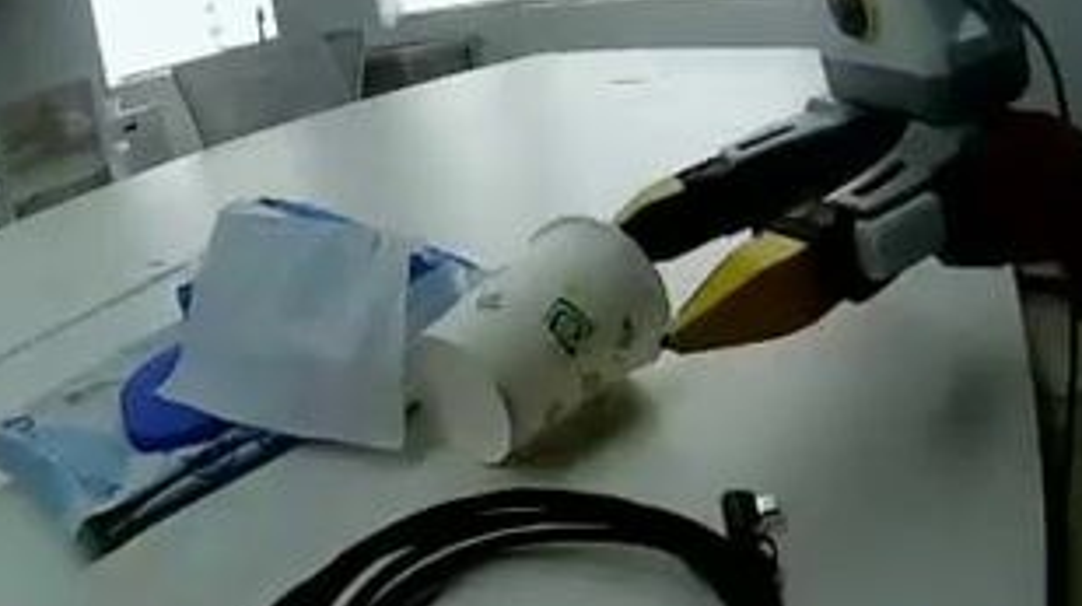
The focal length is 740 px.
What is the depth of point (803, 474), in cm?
22.9
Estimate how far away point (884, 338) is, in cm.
30.1
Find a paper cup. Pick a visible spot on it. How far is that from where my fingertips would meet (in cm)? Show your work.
Where the fingertips would meet: at (459, 597), depth ≈ 12.4 cm
Paper cup: at (558, 324), depth ≈ 25.1 cm
Ahead = object depth − fingertip depth = 25.1 − 12.4 = 12.7 cm
Right of the fingertips ≈ 3.2 cm
Down from the fingertips ≈ -4.7 cm
Total distance = √(ahead² + right² + down²) = √(12.7² + 3.2² + (-4.7)²) = 13.9 cm
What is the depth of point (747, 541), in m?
0.19
